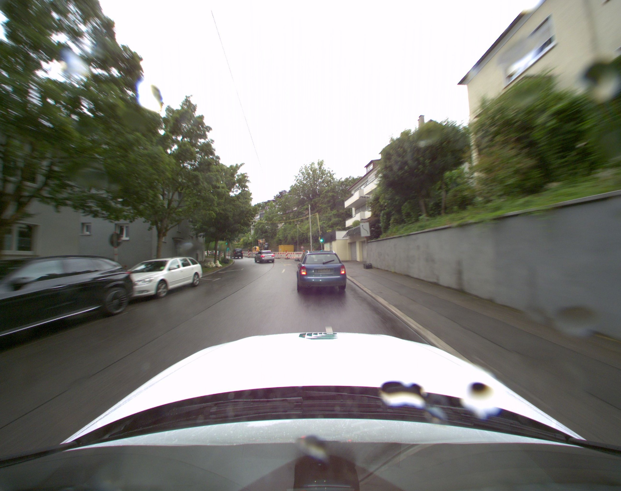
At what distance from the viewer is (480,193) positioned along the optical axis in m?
6.85

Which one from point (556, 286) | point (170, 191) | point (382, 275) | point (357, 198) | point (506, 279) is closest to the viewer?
point (556, 286)

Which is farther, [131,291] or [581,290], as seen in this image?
[131,291]

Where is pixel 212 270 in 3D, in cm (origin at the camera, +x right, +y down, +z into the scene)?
(-882, 220, 1993)

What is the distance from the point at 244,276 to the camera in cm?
1349

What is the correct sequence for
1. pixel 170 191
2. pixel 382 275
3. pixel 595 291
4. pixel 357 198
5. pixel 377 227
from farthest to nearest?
pixel 357 198 → pixel 377 227 → pixel 170 191 → pixel 382 275 → pixel 595 291

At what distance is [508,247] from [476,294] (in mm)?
1557

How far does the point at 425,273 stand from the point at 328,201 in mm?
34448

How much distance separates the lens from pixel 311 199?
53.8 m

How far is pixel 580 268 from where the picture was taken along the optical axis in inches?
146

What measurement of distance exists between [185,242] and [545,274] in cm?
2654

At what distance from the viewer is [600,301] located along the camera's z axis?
11.2 ft

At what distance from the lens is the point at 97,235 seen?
55.2 ft

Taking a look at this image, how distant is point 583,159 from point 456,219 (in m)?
3.44

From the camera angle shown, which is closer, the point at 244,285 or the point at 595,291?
the point at 595,291

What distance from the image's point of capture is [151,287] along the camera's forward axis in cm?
798

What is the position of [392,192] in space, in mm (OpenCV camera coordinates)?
(3805, -2497, 11384)

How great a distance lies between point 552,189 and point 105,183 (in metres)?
14.7

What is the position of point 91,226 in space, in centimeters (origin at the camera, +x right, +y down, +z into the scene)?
(-1611, -128, 1676)

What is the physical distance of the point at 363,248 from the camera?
23.3 m

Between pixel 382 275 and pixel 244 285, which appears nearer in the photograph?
pixel 244 285

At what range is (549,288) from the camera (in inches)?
164

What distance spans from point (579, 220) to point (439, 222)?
4271mm
